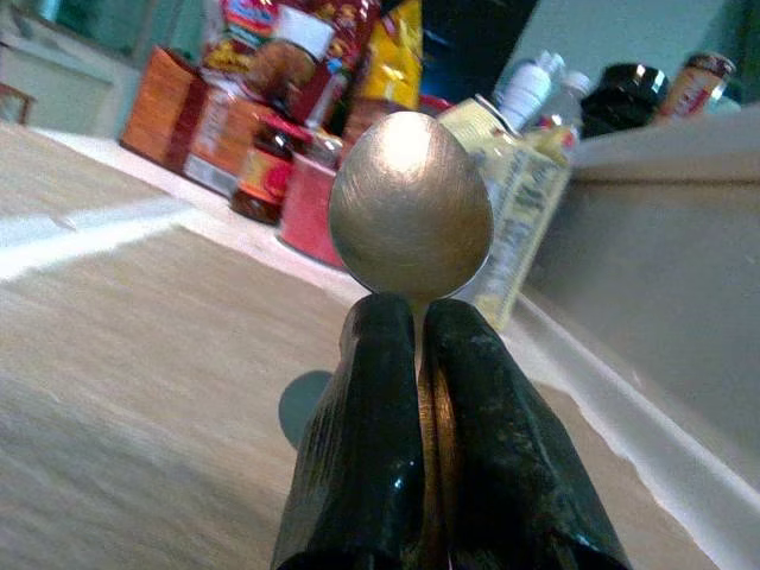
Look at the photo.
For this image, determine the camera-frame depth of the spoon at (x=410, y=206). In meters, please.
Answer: 0.123 meters.
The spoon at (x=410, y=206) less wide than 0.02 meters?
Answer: No.
